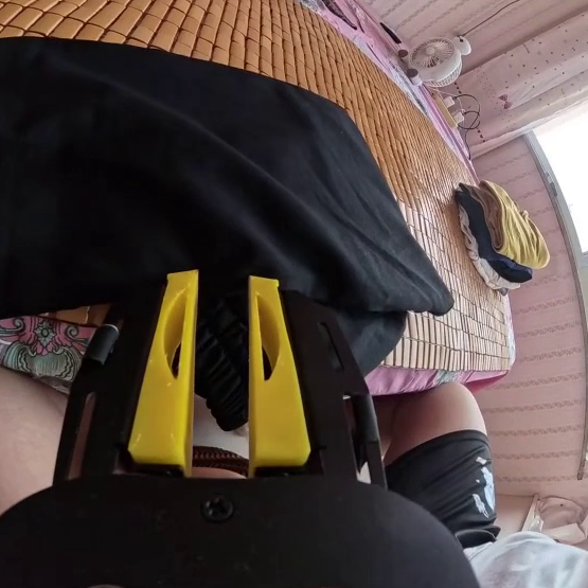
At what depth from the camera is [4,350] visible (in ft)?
0.410

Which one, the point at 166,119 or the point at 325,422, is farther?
the point at 166,119

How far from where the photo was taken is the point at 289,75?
1.221 feet

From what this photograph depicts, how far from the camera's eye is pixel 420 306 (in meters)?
0.369

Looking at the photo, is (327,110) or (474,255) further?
(474,255)

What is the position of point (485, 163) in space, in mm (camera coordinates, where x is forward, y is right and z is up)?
(1721, 1351, 833)

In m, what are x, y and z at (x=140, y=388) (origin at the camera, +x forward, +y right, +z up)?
(0.069, -0.039, -0.026)

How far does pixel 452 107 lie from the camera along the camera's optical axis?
3.986 ft

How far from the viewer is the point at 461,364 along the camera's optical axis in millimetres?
552

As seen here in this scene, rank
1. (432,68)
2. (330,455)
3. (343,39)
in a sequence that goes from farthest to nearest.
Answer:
1. (432,68)
2. (343,39)
3. (330,455)

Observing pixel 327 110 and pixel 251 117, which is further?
pixel 327 110

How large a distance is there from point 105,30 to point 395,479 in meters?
0.645

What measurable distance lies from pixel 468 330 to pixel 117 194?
0.697 meters

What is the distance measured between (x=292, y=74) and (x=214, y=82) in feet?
0.693

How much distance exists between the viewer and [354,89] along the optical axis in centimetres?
52.4

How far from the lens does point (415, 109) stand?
844 millimetres

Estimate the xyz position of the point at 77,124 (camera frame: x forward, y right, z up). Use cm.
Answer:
(14.0, -13.8, 11.3)

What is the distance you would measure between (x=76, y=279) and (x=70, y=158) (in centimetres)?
8.1

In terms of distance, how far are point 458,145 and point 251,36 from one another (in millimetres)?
1216

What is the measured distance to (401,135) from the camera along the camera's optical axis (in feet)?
2.041

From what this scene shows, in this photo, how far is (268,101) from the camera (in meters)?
0.271

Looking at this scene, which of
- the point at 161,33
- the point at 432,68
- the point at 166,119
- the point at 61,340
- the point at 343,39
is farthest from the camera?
the point at 432,68

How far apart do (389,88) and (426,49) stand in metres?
0.596
